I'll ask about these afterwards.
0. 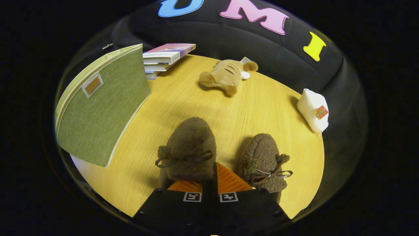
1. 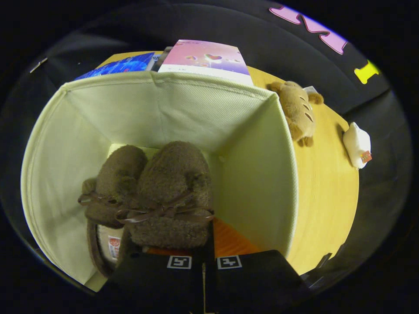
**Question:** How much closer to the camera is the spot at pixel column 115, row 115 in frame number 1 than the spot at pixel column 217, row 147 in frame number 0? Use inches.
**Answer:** 3.6 in.

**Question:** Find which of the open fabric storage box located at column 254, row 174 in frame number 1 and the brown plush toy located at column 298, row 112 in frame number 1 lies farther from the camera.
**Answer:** The brown plush toy.

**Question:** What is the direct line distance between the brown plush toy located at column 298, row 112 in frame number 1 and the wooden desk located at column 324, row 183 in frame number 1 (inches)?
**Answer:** ~9.3 in.

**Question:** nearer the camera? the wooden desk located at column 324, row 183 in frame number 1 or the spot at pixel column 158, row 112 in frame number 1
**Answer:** The spot at pixel column 158, row 112 in frame number 1.

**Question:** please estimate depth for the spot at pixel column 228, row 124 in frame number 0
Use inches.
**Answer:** ~9.8 in.

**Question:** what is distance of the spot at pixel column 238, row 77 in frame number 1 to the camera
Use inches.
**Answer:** ~8.1 in.

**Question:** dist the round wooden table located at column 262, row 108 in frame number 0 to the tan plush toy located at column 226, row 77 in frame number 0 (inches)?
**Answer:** ~5.9 in.

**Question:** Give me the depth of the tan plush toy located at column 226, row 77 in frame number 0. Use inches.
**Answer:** ~10.6 in.

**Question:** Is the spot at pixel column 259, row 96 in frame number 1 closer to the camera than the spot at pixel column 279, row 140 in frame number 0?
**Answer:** Yes.

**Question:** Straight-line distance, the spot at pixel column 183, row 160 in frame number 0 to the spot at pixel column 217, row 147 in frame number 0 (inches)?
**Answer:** ~4.6 in.

